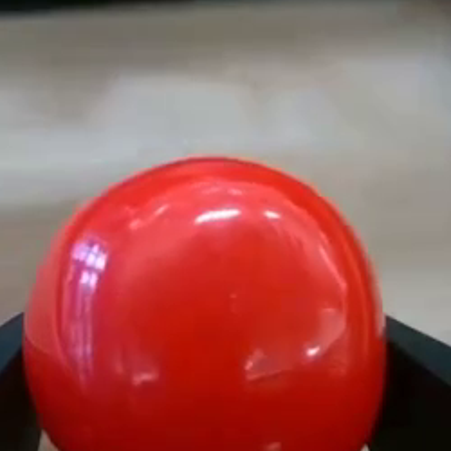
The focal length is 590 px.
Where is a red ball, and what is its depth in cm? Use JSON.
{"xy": [206, 343], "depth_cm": 7.0}
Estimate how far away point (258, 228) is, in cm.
7.6
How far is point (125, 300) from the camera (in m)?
0.073
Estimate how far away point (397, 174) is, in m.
0.179
